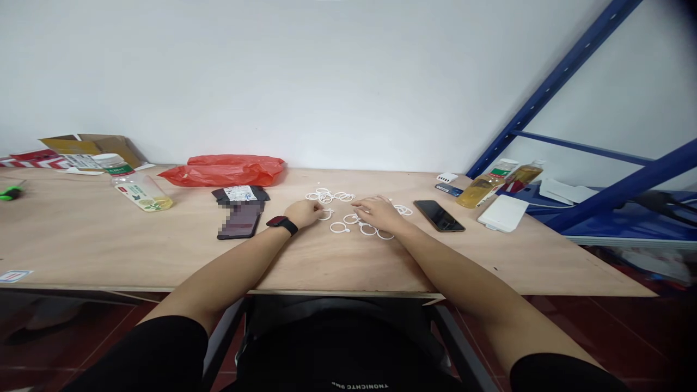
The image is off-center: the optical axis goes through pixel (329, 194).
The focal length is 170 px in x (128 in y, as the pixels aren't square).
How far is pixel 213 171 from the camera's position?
0.549 metres

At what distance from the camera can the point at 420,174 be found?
73.9cm

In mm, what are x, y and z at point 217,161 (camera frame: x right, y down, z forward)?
(-447, -173, 670)

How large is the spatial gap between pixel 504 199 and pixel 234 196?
87.2 cm

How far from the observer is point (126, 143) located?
67.8 cm

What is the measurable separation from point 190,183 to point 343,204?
543 millimetres

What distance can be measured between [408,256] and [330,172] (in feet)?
1.677

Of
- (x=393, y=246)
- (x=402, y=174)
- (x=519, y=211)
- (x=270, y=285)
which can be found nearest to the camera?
(x=270, y=285)

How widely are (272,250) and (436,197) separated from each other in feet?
1.886

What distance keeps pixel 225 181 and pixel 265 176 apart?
0.428 feet

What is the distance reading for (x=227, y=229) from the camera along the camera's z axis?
16.55 inches

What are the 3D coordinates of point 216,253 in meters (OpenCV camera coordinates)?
(-0.259, 0.178, 0.386)

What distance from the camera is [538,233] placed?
465mm

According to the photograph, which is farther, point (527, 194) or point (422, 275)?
point (527, 194)

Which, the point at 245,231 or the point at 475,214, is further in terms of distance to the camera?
the point at 475,214

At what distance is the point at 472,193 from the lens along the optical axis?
53.6cm

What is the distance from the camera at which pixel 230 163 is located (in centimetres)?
67.9

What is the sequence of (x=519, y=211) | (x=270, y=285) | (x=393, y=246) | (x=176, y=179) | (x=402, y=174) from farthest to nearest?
1. (x=402, y=174)
2. (x=176, y=179)
3. (x=519, y=211)
4. (x=393, y=246)
5. (x=270, y=285)

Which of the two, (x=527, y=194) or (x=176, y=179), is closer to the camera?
(x=176, y=179)

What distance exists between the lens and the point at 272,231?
1.138ft

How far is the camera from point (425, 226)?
460 mm

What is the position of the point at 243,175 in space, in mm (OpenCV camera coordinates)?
(-294, -86, 573)

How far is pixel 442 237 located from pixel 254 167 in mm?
632
